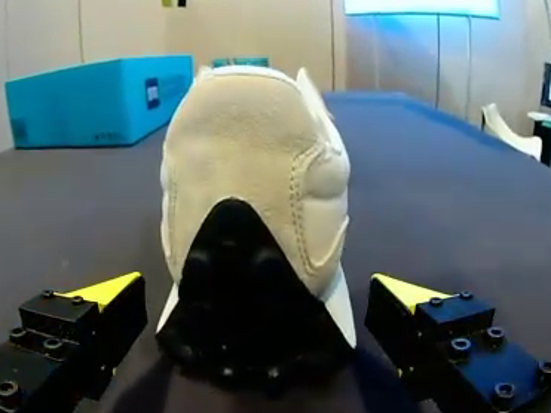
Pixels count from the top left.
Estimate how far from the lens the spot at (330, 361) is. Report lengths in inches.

4.7

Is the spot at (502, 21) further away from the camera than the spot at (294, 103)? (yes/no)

yes

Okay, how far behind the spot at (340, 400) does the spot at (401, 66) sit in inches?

73.8

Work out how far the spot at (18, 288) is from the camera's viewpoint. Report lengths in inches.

6.1

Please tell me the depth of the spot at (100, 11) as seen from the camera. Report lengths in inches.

75.8

